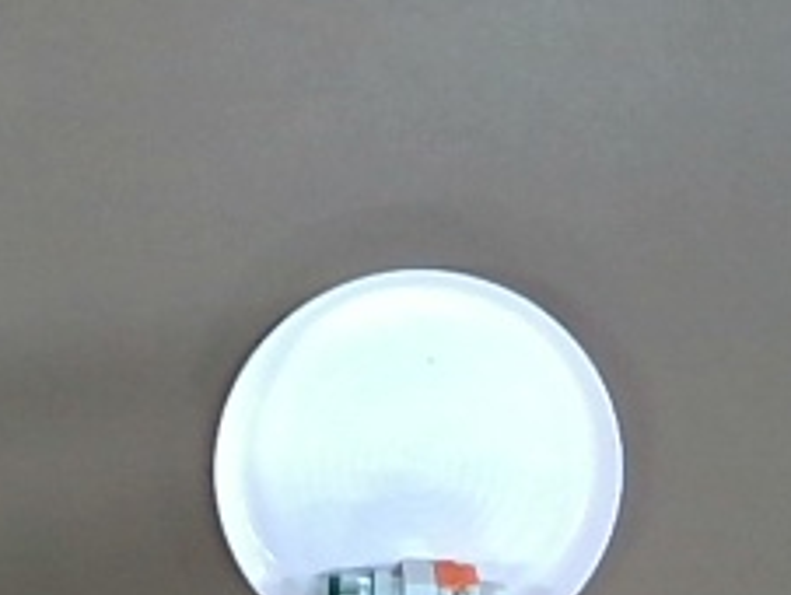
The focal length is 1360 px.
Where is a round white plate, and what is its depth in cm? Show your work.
Location: (418, 414)
Endpoints: (215, 469), (621, 469)
Span in the image = 621 - 215 = 406 px
True span: about 18.6 cm
Distance from the camera = focal length * true span / span in the image = 1360 * 18.6 / 406 = 62.3 cm
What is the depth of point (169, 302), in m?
0.626
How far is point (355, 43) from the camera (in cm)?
61.1
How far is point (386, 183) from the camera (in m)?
0.618
